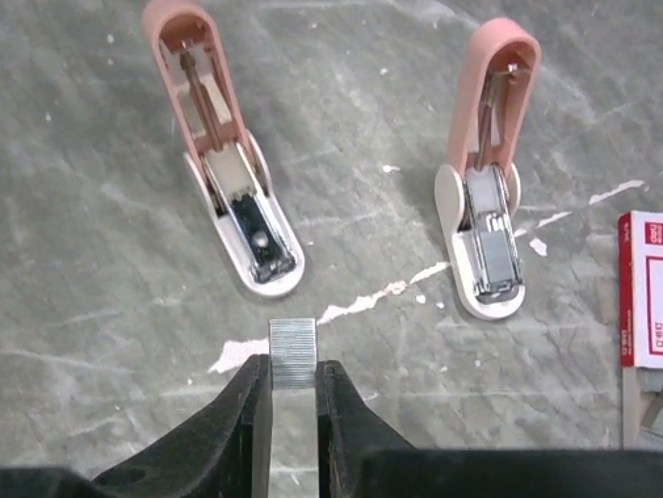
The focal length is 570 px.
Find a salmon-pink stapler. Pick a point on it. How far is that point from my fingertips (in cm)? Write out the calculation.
Where the fingertips would meet: pixel (296, 372), depth: about 14.9 cm
Salmon-pink stapler: pixel (225, 159), depth: about 22.2 cm
Ahead = object depth - fingertip depth = 22.2 - 14.9 = 7.3 cm
Right of the fingertips: about -3.1 cm
Down from the fingertips: about -7.4 cm
Total distance = sqrt(ahead^2 + right^2 + down^2) = sqrt(7.3^2 + (-3.1)^2 + (-7.4)^2) = 10.8 cm
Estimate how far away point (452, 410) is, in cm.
23.6
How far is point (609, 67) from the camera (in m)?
0.27
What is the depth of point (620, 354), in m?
0.25
